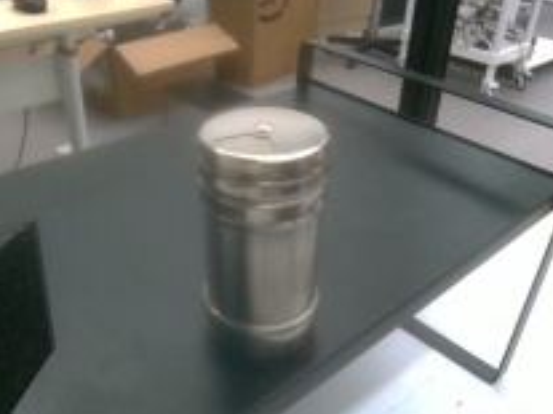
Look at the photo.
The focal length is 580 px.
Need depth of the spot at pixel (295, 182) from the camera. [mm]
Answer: Approximately 168 mm.
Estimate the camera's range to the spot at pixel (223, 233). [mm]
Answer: 181 mm, roughly.
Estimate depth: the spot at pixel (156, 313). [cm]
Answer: About 22.2 cm from the camera.
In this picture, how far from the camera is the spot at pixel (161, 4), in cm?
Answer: 137.7 cm.
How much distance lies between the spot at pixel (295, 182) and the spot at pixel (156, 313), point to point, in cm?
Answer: It comes to 8.9 cm.
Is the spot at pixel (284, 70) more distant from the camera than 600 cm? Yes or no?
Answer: No.
